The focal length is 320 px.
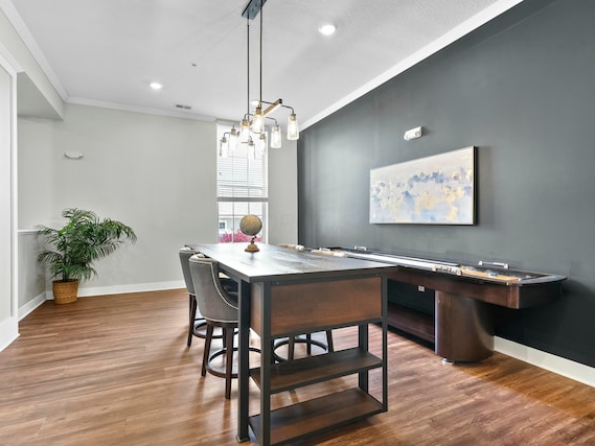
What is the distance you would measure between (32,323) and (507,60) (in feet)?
18.0

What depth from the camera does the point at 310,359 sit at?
1980 millimetres

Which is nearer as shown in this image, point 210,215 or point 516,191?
point 516,191

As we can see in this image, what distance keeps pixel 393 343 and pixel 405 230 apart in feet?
4.42

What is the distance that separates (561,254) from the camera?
8.18 ft

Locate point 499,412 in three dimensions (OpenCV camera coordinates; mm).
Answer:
(1227, 1154, 2013)

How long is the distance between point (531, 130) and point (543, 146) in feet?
0.57

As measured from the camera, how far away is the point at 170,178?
218 inches

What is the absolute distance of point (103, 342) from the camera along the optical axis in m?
3.07

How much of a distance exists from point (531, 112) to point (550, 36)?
22.2 inches

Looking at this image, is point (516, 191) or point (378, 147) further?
point (378, 147)

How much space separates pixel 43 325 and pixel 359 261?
3.61 metres

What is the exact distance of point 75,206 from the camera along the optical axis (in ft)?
16.0

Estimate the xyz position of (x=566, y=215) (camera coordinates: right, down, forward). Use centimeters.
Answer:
(198, -5, 246)

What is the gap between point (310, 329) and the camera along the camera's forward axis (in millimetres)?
1725

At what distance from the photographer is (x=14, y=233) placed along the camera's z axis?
3.10 meters

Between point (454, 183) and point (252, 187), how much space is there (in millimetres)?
3847

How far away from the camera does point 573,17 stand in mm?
2431

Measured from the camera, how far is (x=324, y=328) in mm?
1772

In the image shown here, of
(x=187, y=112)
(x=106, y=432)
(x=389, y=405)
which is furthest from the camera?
(x=187, y=112)

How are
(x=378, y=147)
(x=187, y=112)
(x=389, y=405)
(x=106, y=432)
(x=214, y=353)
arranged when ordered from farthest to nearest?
1. (x=187, y=112)
2. (x=378, y=147)
3. (x=214, y=353)
4. (x=389, y=405)
5. (x=106, y=432)

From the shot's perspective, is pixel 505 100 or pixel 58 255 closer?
pixel 505 100

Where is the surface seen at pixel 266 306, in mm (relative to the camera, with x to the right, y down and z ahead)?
(-158, 416, 1604)
